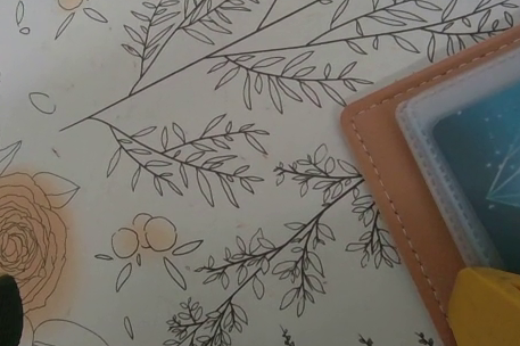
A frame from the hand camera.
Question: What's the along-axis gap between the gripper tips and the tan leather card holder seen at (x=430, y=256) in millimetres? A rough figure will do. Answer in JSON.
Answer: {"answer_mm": 9}

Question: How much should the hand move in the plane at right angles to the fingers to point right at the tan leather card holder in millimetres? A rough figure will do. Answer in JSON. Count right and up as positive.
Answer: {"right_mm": 44, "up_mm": 3}

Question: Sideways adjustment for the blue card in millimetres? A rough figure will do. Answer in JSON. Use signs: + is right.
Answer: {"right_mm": 59}

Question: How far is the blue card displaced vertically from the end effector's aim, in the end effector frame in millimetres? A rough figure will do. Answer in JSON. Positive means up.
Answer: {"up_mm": 27}

